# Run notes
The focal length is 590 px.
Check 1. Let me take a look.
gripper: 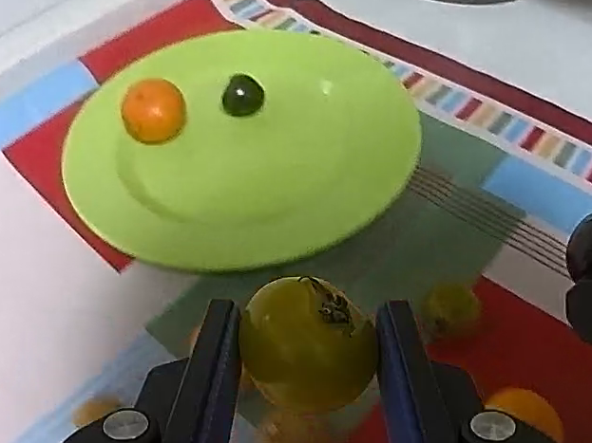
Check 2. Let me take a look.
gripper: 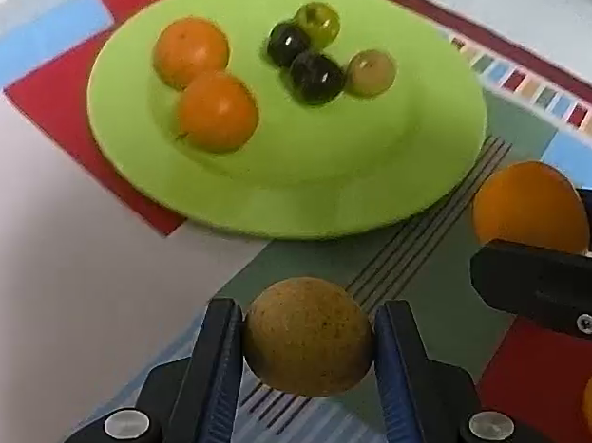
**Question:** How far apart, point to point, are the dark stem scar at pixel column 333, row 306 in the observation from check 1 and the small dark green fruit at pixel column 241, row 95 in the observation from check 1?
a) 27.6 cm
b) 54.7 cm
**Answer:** a

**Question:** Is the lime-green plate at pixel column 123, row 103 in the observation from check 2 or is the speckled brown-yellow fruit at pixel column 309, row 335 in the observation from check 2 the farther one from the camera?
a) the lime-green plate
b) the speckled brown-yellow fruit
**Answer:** a

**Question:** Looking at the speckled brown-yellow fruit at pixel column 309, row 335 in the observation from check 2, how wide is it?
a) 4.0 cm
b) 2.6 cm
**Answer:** b

